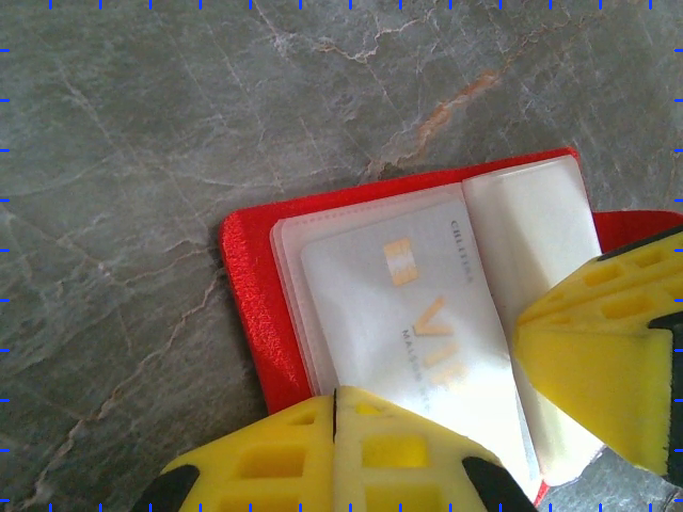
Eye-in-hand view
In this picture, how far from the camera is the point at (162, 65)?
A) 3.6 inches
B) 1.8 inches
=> A)
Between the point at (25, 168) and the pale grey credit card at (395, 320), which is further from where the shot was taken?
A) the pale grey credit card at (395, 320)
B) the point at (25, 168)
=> A)
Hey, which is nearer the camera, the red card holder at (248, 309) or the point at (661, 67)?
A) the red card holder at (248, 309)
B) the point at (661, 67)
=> A)
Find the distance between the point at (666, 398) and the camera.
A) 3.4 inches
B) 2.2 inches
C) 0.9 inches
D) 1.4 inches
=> A)
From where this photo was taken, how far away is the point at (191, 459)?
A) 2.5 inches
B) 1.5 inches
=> A)
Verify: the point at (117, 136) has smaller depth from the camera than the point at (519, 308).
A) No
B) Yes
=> B)
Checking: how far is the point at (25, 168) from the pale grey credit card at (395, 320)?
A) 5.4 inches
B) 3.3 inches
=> B)
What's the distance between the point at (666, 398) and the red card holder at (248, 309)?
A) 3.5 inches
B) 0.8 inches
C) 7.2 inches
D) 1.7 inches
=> A)
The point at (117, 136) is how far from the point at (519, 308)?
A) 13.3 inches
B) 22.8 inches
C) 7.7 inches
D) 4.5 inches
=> D)
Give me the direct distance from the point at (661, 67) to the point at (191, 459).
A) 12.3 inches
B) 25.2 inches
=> A)
